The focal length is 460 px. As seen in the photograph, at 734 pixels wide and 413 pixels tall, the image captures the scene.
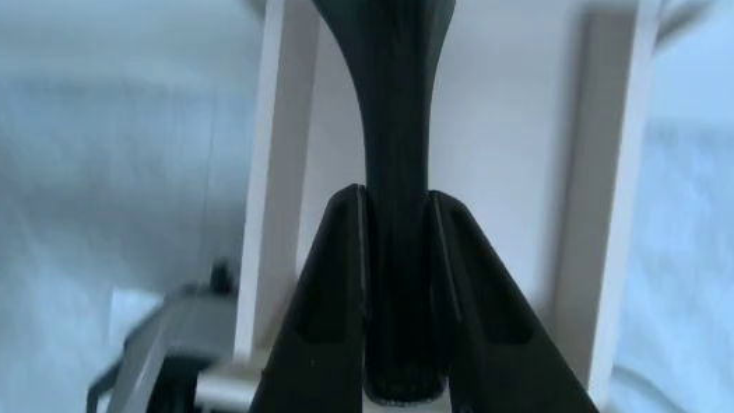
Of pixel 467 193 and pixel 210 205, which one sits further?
pixel 210 205

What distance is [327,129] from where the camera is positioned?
1.899 ft

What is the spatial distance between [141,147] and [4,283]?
487 millimetres

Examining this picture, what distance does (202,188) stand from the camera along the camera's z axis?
3.366 feet

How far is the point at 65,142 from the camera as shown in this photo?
107.3cm

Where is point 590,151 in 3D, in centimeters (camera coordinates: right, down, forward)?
(23.6, -5.7, 48.7)

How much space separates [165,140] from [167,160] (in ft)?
0.148

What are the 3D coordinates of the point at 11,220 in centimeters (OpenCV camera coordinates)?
(-85.6, 3.4, 108.6)

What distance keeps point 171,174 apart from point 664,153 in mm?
1022

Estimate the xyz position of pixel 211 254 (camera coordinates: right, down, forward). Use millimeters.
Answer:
(-349, 108, 1021)

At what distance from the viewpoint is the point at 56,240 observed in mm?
1077

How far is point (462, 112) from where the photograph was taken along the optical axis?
0.563m

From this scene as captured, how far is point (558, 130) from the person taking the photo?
554mm

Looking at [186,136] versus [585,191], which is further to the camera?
[186,136]

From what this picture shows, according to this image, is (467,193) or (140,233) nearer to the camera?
(467,193)

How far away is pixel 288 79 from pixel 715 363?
0.982m

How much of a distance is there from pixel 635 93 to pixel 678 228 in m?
0.599

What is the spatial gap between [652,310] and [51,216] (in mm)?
1340

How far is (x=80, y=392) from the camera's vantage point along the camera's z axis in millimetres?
1070

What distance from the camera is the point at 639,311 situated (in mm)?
903

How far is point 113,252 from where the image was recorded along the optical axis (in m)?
1.058
